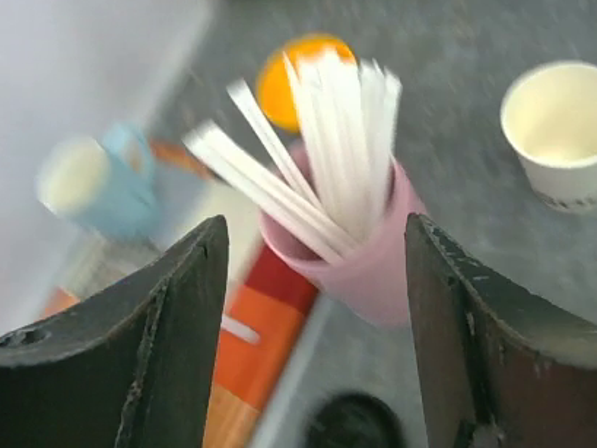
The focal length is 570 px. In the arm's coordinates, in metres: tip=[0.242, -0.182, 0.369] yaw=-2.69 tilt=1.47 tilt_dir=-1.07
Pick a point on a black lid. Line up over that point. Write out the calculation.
Black lid: pixel (353, 444)
Spot straight below the gripper: (533, 420)
Gap right in the picture ≈ -0.135 m
Gap up in the picture ≈ -0.010 m
Picture right, in the arm's axes = (cos(yaw), sin(yaw)) = (cos(-2.69), sin(-2.69)) = (-0.900, -0.436)
Picture up, in the arm's axes = (-sin(yaw), cos(yaw)) = (0.436, -0.900)
Move = gap right × picture right + gap up × picture up = -0.135 × (-0.900, -0.436) + (-0.010) × (0.436, -0.900) = (0.117, 0.068) m
Goal = tip + move = (0.242, -0.182) + (0.117, 0.068) = (0.359, -0.114) m
Distance to move = √(0.117² + 0.068²) = 0.135 m
Lined up already (within 0.02 m)? 0.135 ≥ 0.02, so no
